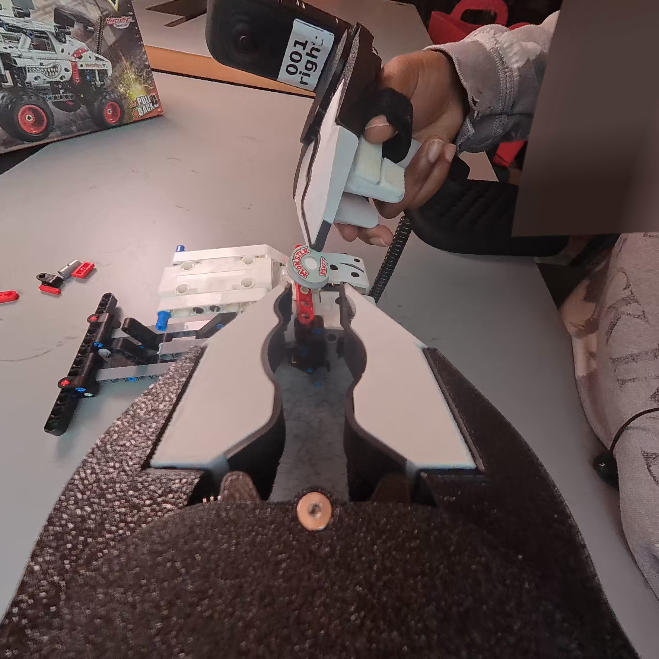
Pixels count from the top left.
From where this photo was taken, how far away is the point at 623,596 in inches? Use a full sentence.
The point at 623,596 has a depth from the camera of 6.6 inches.
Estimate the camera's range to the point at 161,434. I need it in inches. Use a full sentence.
The estimated depth of the point at 161,434 from the camera is 2.7 inches.
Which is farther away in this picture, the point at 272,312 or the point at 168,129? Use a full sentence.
Of the point at 272,312 and the point at 168,129, the one with the larger depth is the point at 168,129.
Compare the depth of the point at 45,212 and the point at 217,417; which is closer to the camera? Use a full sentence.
Looking at the point at 45,212 and the point at 217,417, the camera sits closer to the point at 217,417.
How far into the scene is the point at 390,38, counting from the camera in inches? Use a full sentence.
The depth at the point at 390,38 is 30.3 inches.
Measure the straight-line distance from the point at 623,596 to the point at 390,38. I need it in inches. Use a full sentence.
Going straight from the point at 623,596 to the point at 390,38 covers 42.9 inches.
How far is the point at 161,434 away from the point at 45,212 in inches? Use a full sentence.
The direct distance between the point at 161,434 and the point at 45,212 works out to 13.6 inches.
